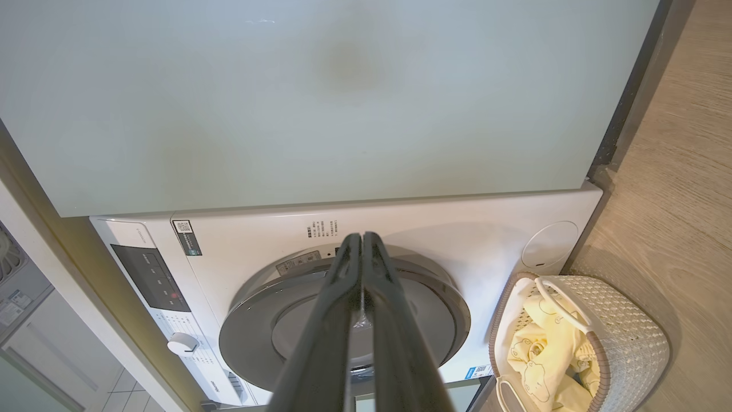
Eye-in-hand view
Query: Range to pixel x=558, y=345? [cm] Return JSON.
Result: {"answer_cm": 49.1}
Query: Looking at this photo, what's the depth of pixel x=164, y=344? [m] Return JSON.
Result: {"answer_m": 0.605}
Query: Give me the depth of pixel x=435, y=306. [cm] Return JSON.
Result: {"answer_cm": 51.6}
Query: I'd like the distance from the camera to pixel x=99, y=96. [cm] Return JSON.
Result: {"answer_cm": 30.7}
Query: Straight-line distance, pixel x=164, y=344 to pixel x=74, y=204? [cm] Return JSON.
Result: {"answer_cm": 37.6}
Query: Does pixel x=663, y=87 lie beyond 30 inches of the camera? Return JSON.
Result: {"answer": false}
